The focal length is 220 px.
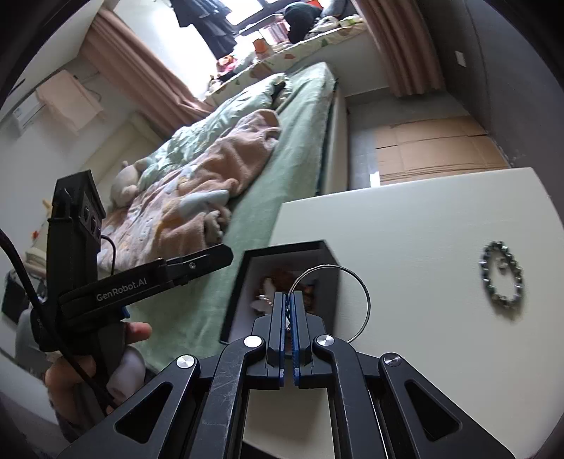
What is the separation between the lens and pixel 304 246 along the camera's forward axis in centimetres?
22.6

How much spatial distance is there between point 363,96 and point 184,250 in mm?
1698

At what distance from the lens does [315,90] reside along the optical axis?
0.765 m

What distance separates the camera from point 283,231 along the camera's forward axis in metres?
0.338

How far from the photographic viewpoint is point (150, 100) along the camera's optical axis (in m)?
1.496

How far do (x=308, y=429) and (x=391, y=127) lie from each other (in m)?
1.412

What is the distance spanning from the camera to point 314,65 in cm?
110.0

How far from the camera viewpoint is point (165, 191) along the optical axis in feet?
1.937

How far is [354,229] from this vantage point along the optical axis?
0.273 meters

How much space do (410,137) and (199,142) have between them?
3.599ft

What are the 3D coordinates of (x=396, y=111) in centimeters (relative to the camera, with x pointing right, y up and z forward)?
(75.2, 88.5, 112.7)

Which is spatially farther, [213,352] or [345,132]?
[345,132]

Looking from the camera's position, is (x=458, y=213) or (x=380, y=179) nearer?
(x=458, y=213)

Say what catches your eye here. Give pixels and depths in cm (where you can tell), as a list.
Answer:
- box (282, 252): 24.4 cm
- cream table (423, 219): 22.5 cm
- dark beaded bracelet (502, 279)
- thin silver hoop (366, 303)

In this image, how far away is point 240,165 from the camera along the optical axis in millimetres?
482

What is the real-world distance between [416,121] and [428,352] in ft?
4.441

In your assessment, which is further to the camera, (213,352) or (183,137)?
(183,137)

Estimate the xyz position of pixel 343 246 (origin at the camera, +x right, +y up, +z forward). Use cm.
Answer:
(7.4, -0.5, 26.8)
